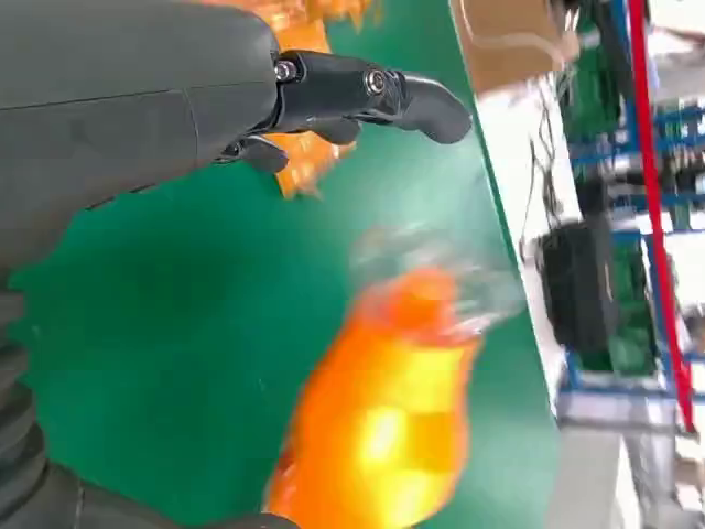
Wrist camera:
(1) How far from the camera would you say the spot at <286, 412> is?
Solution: Approximately 0.371 m.
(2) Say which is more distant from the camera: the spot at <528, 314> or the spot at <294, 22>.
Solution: The spot at <528, 314>.
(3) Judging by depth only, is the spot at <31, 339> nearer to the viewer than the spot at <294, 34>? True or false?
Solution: True.
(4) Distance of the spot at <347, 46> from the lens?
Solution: Approximately 0.455 m.
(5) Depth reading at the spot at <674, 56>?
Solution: Approximately 2.466 m.
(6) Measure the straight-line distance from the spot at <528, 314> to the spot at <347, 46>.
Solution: Approximately 0.578 m.
